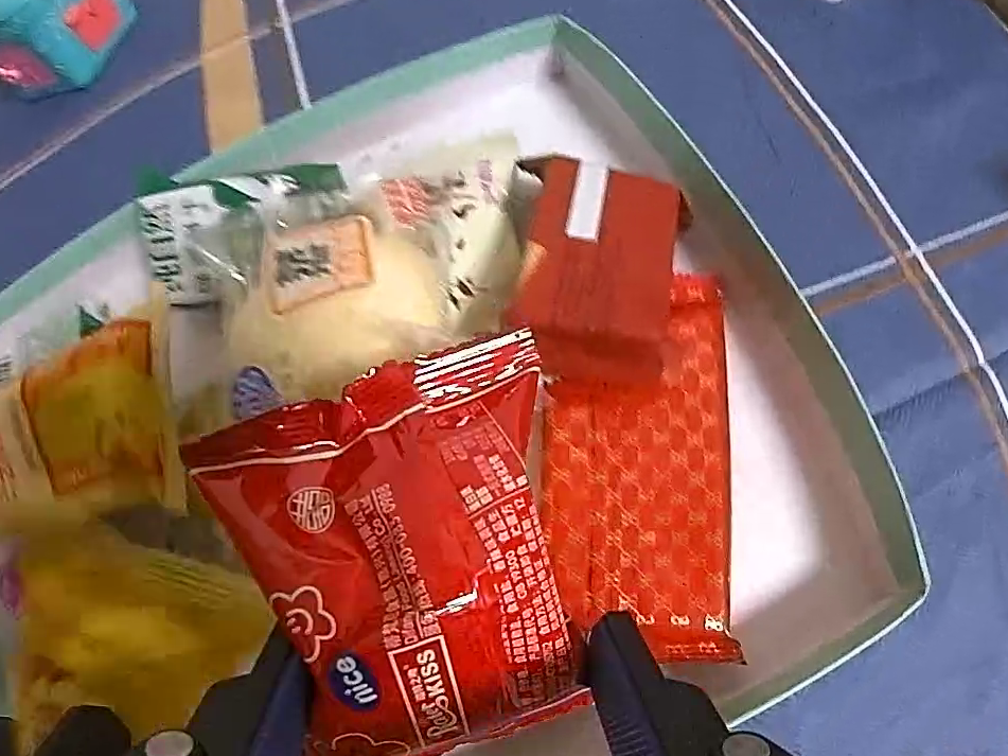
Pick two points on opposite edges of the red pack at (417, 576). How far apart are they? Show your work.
Physical size ≈ 6.8 cm
Edges: (352, 383), (473, 739)
Size in the image = √((473 - 352)² + (739 - 383)²) = 376 px
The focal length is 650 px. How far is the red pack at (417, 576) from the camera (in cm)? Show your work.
Distance from the camera = focal length × physical size / size in the image = 650 × 6.8 / 376 = 11.8 cm
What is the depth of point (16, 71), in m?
0.273
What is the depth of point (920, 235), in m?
0.188
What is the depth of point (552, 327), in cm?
16.1
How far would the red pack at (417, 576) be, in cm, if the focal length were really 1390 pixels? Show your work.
Distance from the camera = focal length × physical size / size in the image = 1390 × 6.8 / 376 = 25.1 cm
